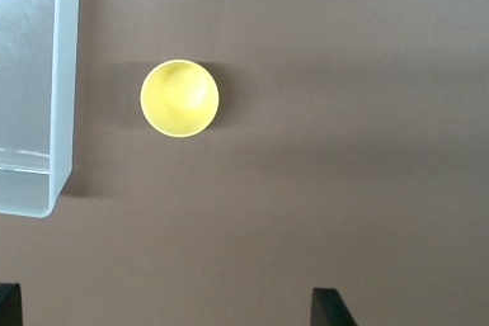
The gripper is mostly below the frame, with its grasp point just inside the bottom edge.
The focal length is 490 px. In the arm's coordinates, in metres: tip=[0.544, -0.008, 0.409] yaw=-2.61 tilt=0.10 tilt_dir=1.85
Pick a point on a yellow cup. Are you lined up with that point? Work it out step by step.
Yellow cup: pixel (178, 91)
Going straight down, the gripper lands at: (196, 126)
Gap right in the image ≈ -0.022 m
Gap up in the image ≈ 0.032 m
Image right, in the arm's axes = (cos(yaw), sin(yaw)) = (cos(-2.61), sin(-2.61)) = (-0.862, -0.507)
Image up, in the arm's axes = (-sin(yaw), cos(yaw)) = (0.507, -0.862)
Move = gap right × image right + gap up × image up = -0.022 × (-0.862, -0.507) + 0.032 × (0.507, -0.862) = (0.035, -0.016) m
Target = tip + move = (0.544, -0.008) + (0.035, -0.016) = (0.579, -0.024) m
Distance to move = √(0.035² + (-0.016)²) = 0.038 m
Lined up (within 0.02 m)? 0.038 ≥ 0.02, so no
